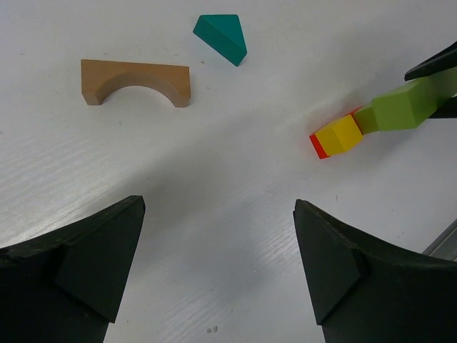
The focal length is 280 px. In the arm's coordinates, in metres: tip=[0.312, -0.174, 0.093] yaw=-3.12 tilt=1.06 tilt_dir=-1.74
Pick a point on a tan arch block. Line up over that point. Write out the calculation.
Tan arch block: at (102, 76)
Going straight down, the gripper lands at: (188, 208)
Gap right in the image ≈ -0.068 m
Gap up in the image ≈ 0.088 m
Image right, in the arm's axes = (cos(yaw), sin(yaw)) = (cos(-3.12), sin(-3.12)) = (-1.000, -0.022)
Image up, in the arm's axes = (-sin(yaw), cos(yaw)) = (0.022, -1.000)
Move = gap right · image right + gap up · image up = -0.068 · (-1.000, -0.022) + 0.088 · (0.022, -1.000) = (0.070, -0.087) m
Target = tip + move = (0.312, -0.174) + (0.070, -0.087) = (0.382, -0.261) m
Distance to move = √(0.070² + (-0.087)²) = 0.112 m
Lined up before moving (within 0.02 m)? 0.112 ≥ 0.02, so no
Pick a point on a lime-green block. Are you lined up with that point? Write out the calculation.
Lime-green block: at (402, 108)
Going straight down, the gripper lands at: (188, 208)
Gap right in the image ≈ 0.118 m
Gap up in the image ≈ 0.064 m
Image right, in the arm's axes = (cos(yaw), sin(yaw)) = (cos(-3.12), sin(-3.12)) = (-1.000, -0.022)
Image up, in the arm's axes = (-sin(yaw), cos(yaw)) = (0.022, -1.000)
Move = gap right · image right + gap up · image up = 0.118 · (-1.000, -0.022) + 0.064 · (0.022, -1.000) = (-0.117, -0.067) m
Target = tip + move = (0.312, -0.174) + (-0.117, -0.067) = (0.195, -0.241) m
Distance to move = √((-0.117)² + (-0.067)²) = 0.135 m
Lined up (within 0.02 m)? 0.135 ≥ 0.02, so no
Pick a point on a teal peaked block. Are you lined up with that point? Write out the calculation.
Teal peaked block: at (219, 30)
Going straight down, the gripper lands at: (188, 208)
Gap right in the image ≈ 0.015 m
Gap up in the image ≈ 0.142 m
Image right, in the arm's axes = (cos(yaw), sin(yaw)) = (cos(-3.12), sin(-3.12)) = (-1.000, -0.022)
Image up, in the arm's axes = (-sin(yaw), cos(yaw)) = (0.022, -1.000)
Move = gap right · image right + gap up · image up = 0.015 · (-1.000, -0.022) + 0.142 · (0.022, -1.000) = (-0.012, -0.142) m
Target = tip + move = (0.312, -0.174) + (-0.012, -0.142) = (0.300, -0.316) m
Distance to move = √((-0.012)² + (-0.142)²) = 0.143 m
Lined up (within 0.02 m)? 0.143 ≥ 0.02, so no
